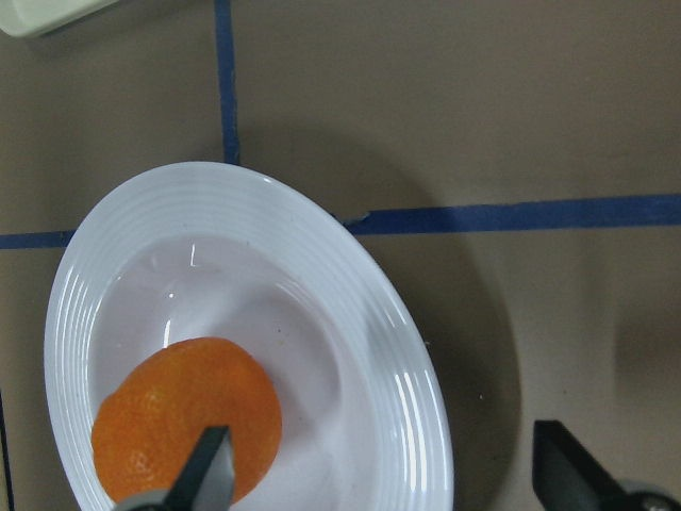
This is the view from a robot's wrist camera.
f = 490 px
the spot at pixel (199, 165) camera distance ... 197 millimetres
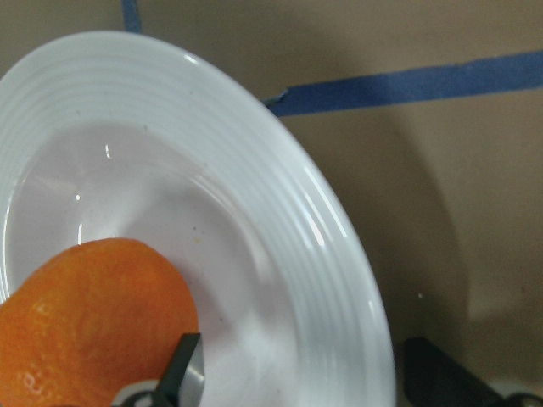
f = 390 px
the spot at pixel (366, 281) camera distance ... 103 millimetres
